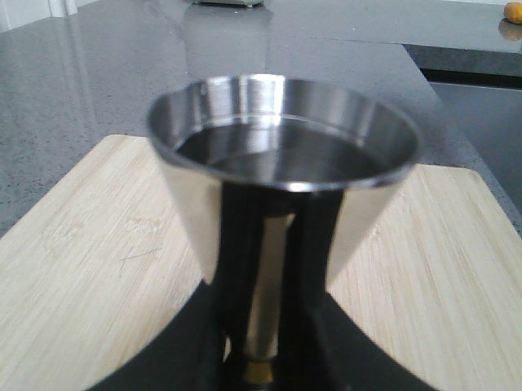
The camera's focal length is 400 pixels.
Input: how far r the fingers from the jigger
Measure in mm.
Output: 44 millimetres
